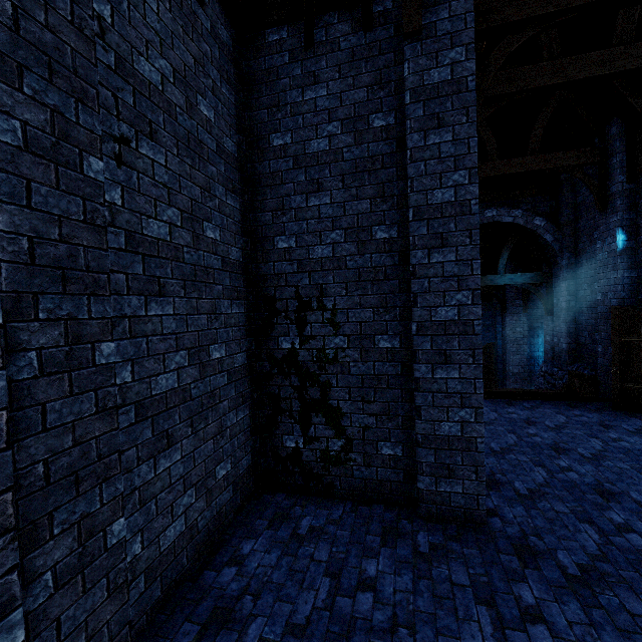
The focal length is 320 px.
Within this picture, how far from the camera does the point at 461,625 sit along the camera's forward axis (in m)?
2.85

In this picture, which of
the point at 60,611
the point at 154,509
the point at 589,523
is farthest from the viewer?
the point at 589,523

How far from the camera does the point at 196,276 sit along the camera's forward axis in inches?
150

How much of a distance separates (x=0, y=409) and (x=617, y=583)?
5456 mm

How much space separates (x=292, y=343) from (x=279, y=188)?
2392 millimetres

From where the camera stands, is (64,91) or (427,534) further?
(427,534)

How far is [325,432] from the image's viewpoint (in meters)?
4.88

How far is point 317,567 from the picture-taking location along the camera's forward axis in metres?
3.56

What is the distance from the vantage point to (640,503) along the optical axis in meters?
4.45

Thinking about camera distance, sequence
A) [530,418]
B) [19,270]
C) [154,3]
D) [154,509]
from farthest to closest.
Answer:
1. [530,418]
2. [154,3]
3. [154,509]
4. [19,270]

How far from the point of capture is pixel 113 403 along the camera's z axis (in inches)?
106

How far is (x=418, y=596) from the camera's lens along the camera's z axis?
316cm

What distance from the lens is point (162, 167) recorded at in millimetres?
3320

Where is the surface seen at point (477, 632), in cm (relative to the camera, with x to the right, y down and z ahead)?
(136, 270, 279)

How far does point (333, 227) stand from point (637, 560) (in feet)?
17.3

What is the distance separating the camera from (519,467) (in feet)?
18.1

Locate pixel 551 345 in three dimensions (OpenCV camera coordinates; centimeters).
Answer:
(890, 95, 1241)

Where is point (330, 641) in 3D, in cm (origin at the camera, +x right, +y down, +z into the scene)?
(8, 276, 276)

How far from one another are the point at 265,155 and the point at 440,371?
408 centimetres

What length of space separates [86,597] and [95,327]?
2.04 metres

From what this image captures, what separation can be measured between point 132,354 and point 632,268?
1122cm

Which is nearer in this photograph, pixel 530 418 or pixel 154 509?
pixel 154 509
